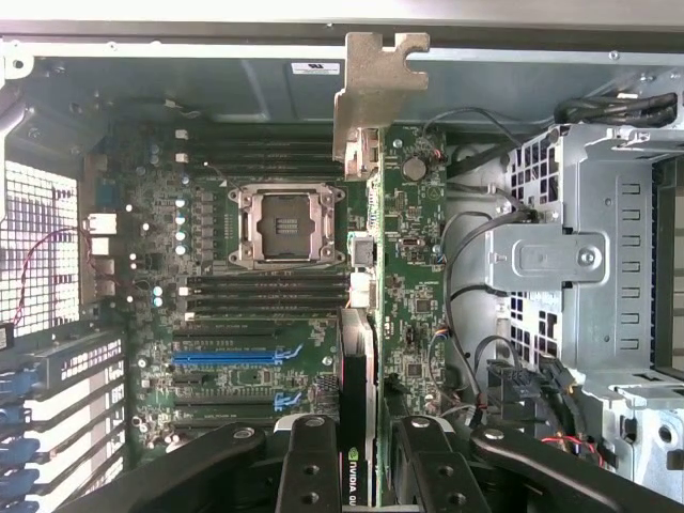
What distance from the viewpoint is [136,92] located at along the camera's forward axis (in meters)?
0.302

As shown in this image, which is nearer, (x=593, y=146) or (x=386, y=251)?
(x=593, y=146)

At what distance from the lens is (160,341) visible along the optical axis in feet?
1.227

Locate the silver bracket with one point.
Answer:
(378, 91)

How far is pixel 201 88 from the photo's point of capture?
0.987 ft

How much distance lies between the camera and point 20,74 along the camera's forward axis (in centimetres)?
22.3

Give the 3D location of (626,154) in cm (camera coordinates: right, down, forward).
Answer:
(19.7, -7.4, 28.7)

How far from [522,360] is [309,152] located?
0.862ft

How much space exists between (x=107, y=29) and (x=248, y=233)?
184 millimetres

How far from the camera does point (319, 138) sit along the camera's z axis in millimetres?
372

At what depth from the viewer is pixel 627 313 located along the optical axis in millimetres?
306

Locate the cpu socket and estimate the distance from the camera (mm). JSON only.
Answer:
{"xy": [284, 224], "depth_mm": 373}

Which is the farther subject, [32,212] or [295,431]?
[32,212]

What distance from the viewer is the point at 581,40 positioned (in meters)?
0.233

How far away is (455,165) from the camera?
0.391 meters

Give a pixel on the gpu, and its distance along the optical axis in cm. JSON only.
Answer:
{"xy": [401, 278], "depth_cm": 38.0}

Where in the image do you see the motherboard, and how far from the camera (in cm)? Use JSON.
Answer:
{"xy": [160, 214], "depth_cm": 37.2}

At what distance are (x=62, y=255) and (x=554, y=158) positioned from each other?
0.377 metres

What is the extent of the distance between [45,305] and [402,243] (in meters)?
0.277

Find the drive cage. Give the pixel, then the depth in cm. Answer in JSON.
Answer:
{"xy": [581, 267], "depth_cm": 30.4}

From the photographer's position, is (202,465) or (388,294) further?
(388,294)

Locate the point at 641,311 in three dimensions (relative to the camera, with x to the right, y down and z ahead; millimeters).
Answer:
(221, 37, 306)
